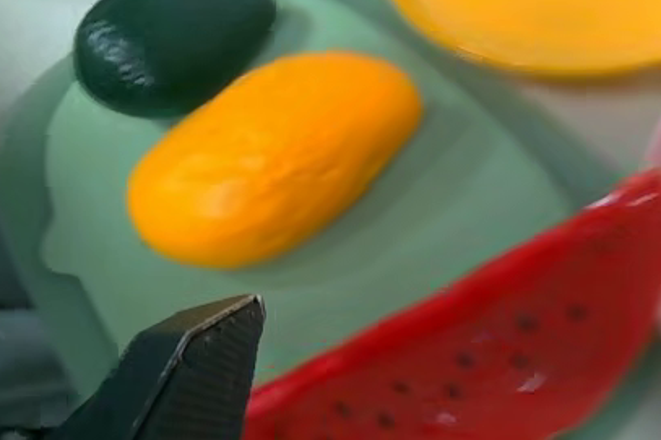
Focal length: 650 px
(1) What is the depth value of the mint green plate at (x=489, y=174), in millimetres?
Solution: 255 millimetres.
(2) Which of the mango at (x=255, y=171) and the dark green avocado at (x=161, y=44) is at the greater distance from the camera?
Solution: The dark green avocado.
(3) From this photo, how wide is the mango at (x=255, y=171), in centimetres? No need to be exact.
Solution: 6 centimetres.
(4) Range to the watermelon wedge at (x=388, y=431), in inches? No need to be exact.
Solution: 7 inches.
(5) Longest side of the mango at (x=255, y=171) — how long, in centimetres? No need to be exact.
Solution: 11 centimetres.
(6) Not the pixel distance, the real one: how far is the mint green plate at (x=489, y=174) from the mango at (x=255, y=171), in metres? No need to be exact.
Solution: 0.09 metres.
